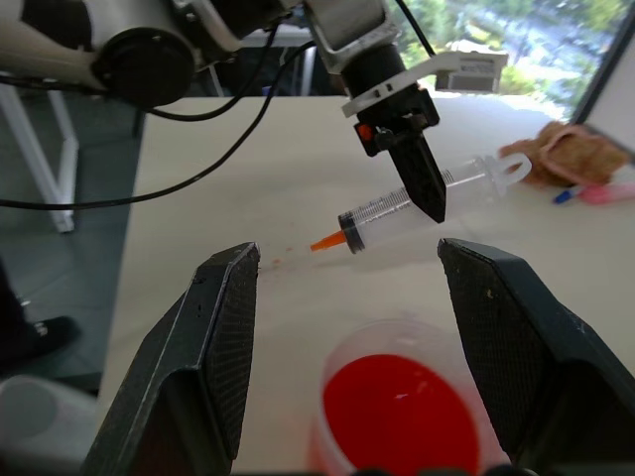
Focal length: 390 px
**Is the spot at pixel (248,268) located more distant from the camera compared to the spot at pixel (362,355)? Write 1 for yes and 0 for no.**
0

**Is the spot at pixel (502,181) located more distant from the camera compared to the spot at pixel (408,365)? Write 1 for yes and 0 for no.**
1

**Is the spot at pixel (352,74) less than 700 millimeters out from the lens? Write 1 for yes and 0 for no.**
1

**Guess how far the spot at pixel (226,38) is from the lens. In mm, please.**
Approximately 268 millimeters.

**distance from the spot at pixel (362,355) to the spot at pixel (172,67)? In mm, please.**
Approximately 235 millimeters.

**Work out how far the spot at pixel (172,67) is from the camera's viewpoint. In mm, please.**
Approximately 266 millimeters.

